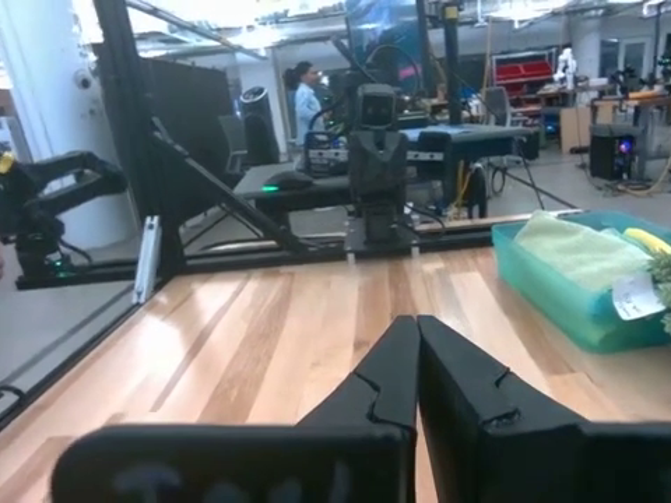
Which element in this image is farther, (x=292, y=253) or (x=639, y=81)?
(x=639, y=81)

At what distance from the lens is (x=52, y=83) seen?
3685mm

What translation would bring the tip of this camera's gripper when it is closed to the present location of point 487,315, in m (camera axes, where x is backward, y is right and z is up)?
(-0.406, 0.157, -0.054)

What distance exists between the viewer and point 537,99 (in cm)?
470.7

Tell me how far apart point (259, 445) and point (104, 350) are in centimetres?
60.0

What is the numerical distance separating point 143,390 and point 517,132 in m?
1.069

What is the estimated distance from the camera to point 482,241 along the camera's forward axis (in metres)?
0.745

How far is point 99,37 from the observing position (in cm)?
68.8

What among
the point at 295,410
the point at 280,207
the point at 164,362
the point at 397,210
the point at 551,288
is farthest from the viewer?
the point at 280,207

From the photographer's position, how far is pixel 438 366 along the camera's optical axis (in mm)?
82

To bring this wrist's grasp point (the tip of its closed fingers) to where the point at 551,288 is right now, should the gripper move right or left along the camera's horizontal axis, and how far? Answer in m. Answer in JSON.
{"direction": "right", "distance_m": 0.208}

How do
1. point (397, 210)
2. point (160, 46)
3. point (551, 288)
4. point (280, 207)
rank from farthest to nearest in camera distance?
point (160, 46), point (280, 207), point (397, 210), point (551, 288)

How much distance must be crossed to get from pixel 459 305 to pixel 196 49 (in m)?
4.462

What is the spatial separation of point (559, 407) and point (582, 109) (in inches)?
214.10

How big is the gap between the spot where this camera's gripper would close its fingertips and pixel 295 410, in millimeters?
319

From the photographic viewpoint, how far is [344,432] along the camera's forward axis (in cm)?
3.5

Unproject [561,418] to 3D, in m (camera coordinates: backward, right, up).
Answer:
(-0.058, 0.030, -0.022)

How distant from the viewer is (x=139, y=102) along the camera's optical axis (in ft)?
2.356

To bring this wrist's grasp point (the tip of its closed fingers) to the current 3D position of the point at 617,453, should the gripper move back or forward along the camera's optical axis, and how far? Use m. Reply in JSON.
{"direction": "back", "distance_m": 0.074}

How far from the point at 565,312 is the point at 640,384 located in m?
0.099

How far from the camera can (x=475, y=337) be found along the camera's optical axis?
1.542ft

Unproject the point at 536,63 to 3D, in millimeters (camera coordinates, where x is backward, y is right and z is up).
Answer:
(-4585, 2095, 1962)

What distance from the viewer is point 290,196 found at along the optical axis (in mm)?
1102

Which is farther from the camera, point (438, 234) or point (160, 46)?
point (160, 46)

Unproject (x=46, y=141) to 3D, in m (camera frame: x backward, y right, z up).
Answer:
(-3.685, -2.226, 0.850)

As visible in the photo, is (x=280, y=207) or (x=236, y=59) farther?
(x=236, y=59)

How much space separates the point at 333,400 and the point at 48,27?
14.860ft
